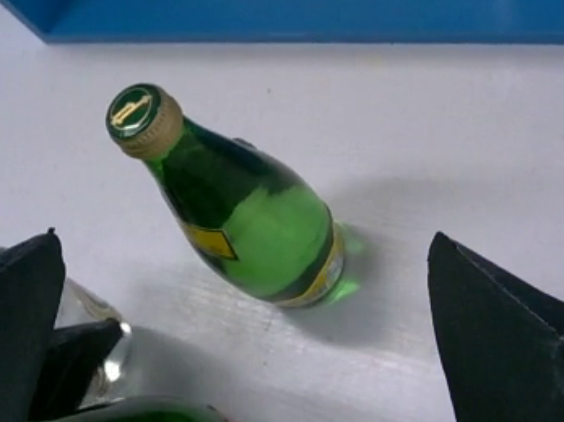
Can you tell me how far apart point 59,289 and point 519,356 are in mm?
101

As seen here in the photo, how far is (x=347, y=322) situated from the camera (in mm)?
371

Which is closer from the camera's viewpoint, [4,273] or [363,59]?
[4,273]

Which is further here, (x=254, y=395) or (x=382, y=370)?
(x=254, y=395)

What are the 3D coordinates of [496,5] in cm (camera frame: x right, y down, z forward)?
(13.6, -13.0, 40.0)

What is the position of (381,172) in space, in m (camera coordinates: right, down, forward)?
(0.061, -0.024, 0.399)

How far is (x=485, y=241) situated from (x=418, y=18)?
0.159 meters

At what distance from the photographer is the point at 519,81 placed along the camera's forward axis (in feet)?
1.264

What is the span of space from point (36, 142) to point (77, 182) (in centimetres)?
7.1

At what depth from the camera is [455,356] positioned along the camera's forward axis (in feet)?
0.427

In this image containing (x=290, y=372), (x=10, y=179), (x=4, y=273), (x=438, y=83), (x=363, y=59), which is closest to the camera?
(x=4, y=273)

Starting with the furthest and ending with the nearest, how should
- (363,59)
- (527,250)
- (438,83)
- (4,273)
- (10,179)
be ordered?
(10,179)
(363,59)
(438,83)
(527,250)
(4,273)

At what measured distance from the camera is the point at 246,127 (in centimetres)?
45.3

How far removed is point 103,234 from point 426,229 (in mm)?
234

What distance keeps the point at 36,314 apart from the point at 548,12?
1.172 ft

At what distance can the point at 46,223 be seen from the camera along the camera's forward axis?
1.624 ft

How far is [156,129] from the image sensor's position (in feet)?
0.791

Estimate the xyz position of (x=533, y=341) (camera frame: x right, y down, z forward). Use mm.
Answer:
(35, 18, 92)

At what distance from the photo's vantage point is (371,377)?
13.94 inches

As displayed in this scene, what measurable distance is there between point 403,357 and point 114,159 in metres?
0.268

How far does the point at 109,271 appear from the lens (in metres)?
0.451

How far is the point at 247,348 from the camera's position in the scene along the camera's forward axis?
1.277ft

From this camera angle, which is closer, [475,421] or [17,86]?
[475,421]
